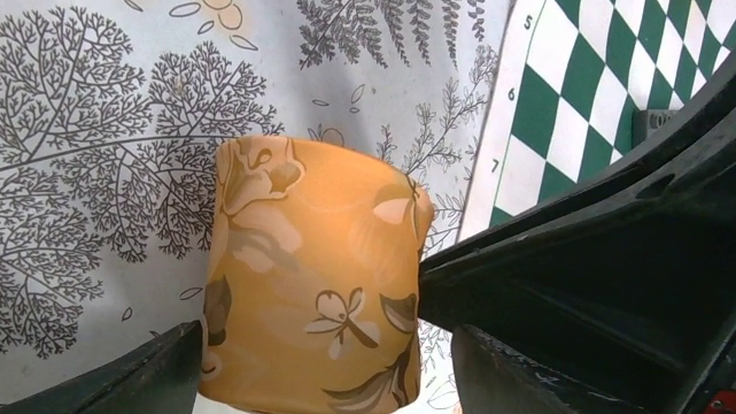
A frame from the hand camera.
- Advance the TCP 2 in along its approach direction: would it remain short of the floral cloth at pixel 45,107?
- No
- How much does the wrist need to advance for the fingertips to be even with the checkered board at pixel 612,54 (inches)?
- 8.4 in
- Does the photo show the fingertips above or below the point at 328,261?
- Below
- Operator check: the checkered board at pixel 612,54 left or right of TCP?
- Right
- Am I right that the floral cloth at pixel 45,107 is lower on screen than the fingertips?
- No
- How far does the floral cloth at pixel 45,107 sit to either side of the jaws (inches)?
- 2.7 in left
